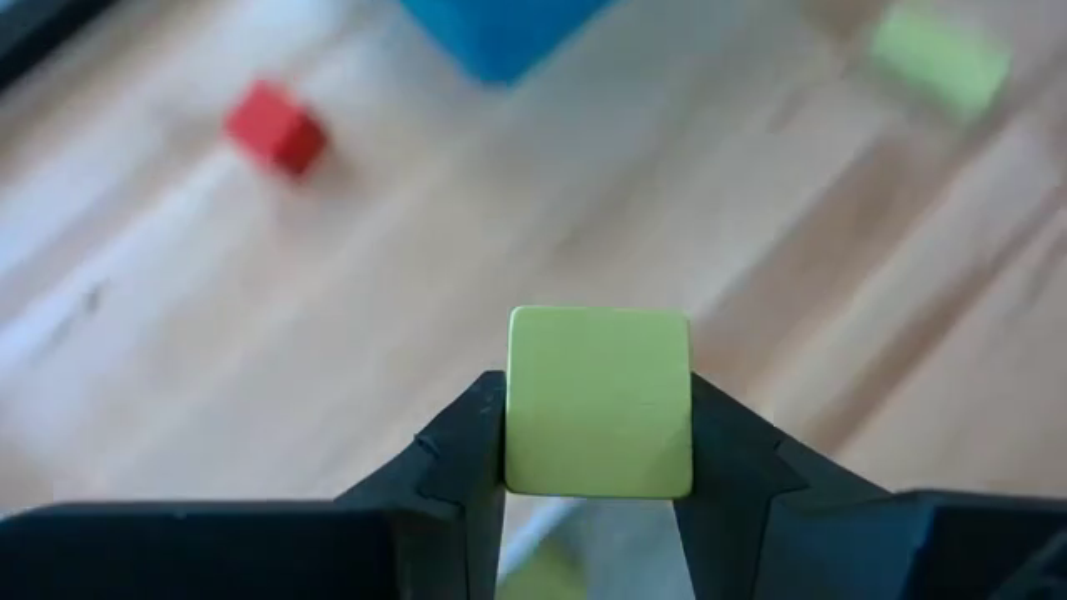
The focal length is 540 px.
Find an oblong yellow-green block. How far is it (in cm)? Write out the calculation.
Pixel: (597, 417)
Edge pixels: (598, 309), (598, 495)
Size in the image = 495 − 309 = 186 px
True size ≈ 3.0 cm
Distance = focal length × true size / size in the image = 540 × 3.0 / 186 = 8.7 cm
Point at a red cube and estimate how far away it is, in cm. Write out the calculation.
Pixel: (272, 125)
Edge pixels: (257, 156), (299, 104)
Size in the image = √((299 − 257)² + (156 − 104)²) = 67 px
True size ≈ 2.9 cm
Distance = focal length × true size / size in the image = 540 × 2.9 / 67 = 23.4 cm
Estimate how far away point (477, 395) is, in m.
0.092
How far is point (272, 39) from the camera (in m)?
0.270
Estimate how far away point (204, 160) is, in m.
0.260
